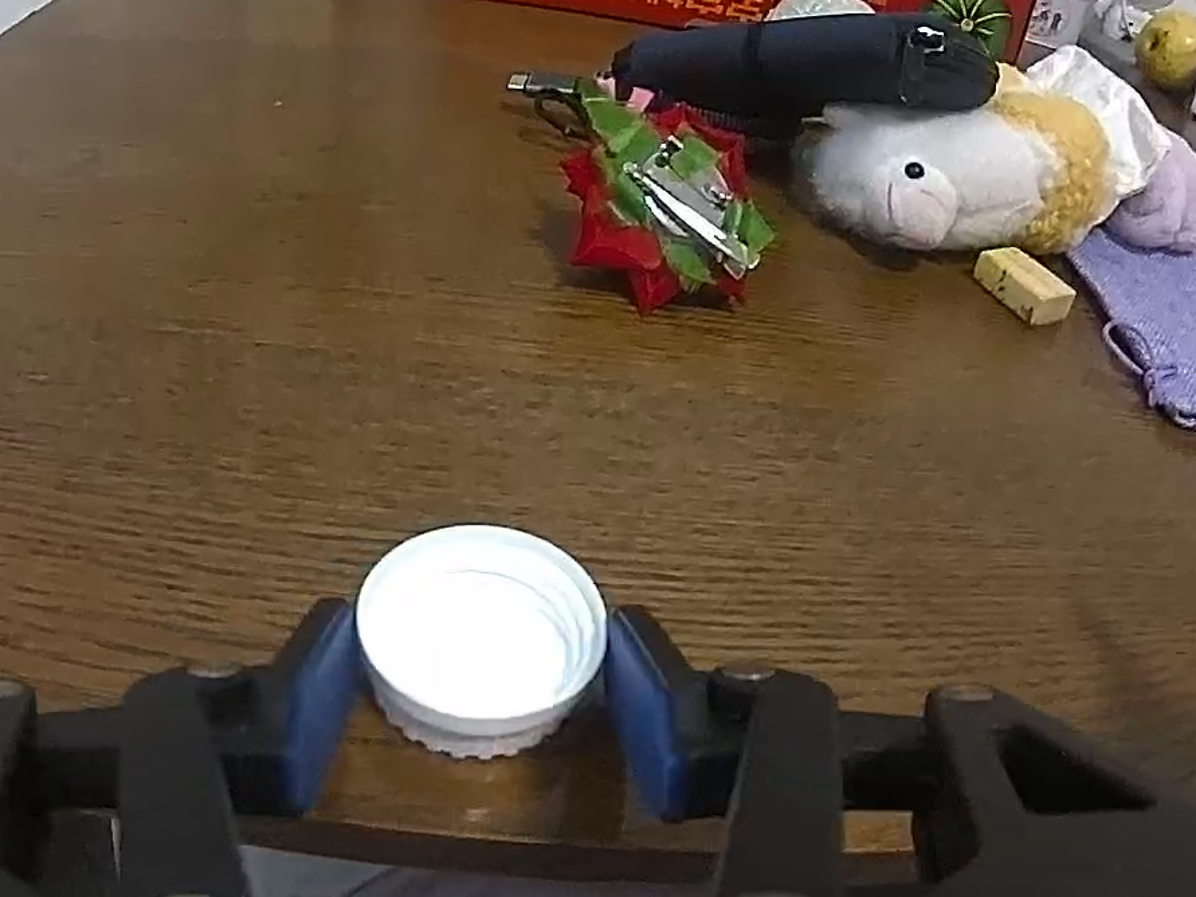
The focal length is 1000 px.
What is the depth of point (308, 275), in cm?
27.1
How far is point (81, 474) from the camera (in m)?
0.20
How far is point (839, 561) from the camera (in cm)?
20.3
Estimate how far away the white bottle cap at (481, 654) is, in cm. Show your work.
True size: about 3.9 cm
Endpoints: (481, 525), (481, 758)
Size in the image = 758 - 525 = 233 px
Depth = focal length * true size / size in the image = 1000 * 3.9 / 233 = 16.7 cm
